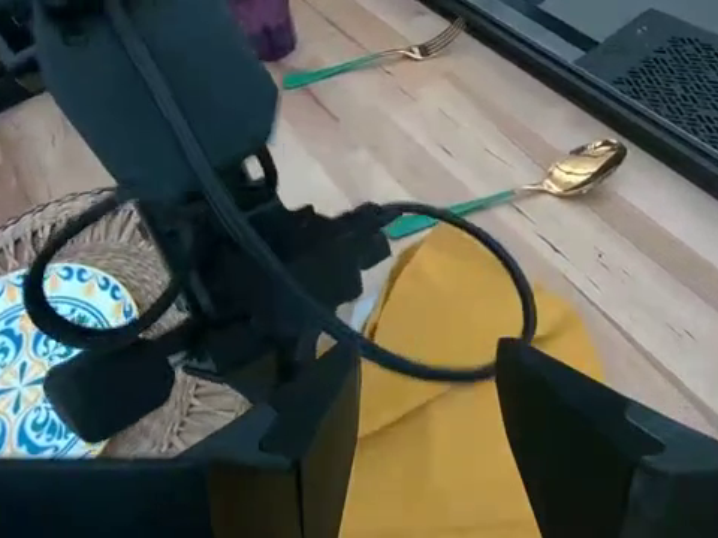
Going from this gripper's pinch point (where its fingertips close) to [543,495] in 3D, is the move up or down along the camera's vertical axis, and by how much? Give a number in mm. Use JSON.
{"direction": "down", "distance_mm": 19}

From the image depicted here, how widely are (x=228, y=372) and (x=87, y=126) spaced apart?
12.5cm

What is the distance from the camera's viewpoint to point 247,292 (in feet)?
0.736

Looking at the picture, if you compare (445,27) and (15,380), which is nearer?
(15,380)

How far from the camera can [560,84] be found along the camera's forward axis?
0.454 m

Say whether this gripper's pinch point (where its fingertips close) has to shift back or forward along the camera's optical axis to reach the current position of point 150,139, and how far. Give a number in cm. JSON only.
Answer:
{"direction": "forward", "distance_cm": 3.9}

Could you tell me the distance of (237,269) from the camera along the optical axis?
0.724 feet

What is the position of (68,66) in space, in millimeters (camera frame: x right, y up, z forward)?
(-81, 56, 138)

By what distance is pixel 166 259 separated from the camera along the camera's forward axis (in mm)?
228

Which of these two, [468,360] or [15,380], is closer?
[468,360]

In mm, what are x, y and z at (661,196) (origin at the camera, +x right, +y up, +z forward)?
(242, 58, 376)

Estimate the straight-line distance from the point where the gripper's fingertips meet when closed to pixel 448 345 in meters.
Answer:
0.237

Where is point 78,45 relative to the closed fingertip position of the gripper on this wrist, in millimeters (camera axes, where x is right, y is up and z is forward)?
(-94, 82, 31)

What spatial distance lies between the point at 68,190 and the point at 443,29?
431 millimetres

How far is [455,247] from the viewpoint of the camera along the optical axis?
382 mm

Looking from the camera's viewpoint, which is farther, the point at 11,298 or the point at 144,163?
the point at 11,298

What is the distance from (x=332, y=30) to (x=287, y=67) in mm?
78

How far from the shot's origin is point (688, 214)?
0.362m

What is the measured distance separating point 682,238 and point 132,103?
14.74 inches

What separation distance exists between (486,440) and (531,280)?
0.408ft

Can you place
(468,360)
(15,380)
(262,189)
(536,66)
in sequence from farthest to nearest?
(536,66), (15,380), (468,360), (262,189)

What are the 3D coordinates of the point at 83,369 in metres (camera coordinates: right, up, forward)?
(-0.106, -0.039, 0.190)

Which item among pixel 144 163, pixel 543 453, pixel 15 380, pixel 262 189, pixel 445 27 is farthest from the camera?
pixel 445 27

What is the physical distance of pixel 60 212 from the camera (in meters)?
0.473

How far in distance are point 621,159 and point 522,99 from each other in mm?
130

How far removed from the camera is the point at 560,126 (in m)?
0.433

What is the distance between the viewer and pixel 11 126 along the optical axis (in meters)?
0.570
